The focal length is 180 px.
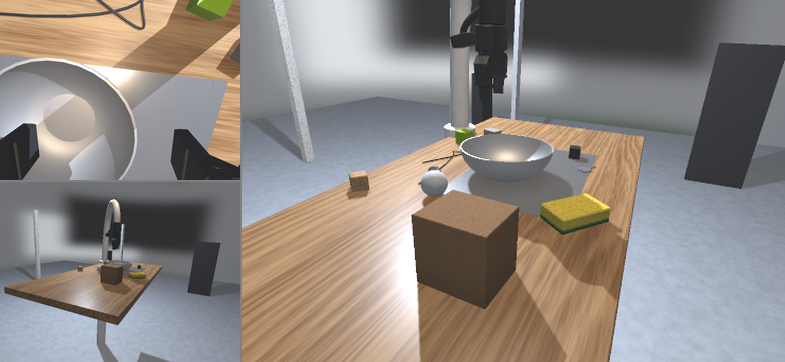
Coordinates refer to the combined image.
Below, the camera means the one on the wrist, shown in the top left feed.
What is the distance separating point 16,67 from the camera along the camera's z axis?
0.613ft

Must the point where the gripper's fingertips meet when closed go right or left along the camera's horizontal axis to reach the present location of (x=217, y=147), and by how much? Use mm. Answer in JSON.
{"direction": "right", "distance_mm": 163}

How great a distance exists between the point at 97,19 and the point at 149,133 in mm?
180

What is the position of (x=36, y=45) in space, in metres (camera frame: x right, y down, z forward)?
(-0.112, -0.060, 0.234)

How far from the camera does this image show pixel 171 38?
0.232 metres

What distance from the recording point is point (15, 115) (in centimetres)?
24.2

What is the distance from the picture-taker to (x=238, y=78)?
246 millimetres

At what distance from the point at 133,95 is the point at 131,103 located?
0.012 meters

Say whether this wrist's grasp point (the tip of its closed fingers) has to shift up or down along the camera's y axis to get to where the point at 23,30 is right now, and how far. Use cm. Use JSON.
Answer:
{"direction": "up", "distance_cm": 11.0}

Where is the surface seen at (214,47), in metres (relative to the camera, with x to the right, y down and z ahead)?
(0.127, -0.057, 0.235)

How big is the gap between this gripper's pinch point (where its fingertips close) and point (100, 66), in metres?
0.150

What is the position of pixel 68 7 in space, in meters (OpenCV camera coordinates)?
(-0.065, -0.104, 0.222)

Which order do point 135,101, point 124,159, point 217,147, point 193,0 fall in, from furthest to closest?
point 217,147, point 135,101, point 124,159, point 193,0

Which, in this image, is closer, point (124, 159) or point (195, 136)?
point (124, 159)

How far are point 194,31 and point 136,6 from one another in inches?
3.25

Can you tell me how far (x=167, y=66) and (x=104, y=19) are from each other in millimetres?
105

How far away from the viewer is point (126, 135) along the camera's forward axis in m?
0.231

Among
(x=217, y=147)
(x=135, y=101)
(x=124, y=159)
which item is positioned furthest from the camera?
(x=217, y=147)

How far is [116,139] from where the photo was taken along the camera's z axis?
0.814 feet

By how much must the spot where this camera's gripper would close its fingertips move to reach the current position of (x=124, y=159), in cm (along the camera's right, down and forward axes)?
(1.5, 5.7, 12.1)

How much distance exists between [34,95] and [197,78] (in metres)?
0.228

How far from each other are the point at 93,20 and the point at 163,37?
0.092 m

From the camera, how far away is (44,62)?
19.5 centimetres

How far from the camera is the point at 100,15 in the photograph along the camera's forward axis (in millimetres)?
224

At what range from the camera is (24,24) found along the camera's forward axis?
0.227 m

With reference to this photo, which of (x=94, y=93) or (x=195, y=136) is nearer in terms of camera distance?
(x=94, y=93)

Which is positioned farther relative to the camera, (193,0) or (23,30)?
(23,30)
